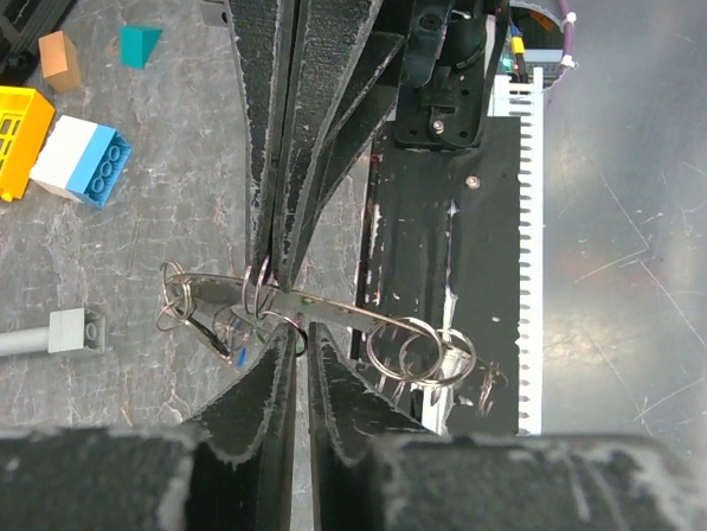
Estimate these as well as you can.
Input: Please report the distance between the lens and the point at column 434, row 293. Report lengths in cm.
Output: approximately 38.9 centimetres
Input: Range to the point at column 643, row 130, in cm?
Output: approximately 41.9 centimetres
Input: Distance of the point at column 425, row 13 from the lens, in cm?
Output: approximately 14.8 centimetres
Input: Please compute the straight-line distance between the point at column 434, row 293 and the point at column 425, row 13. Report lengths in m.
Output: approximately 0.261 metres
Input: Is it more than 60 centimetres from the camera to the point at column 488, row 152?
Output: no
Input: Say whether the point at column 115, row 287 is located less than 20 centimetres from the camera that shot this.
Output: no
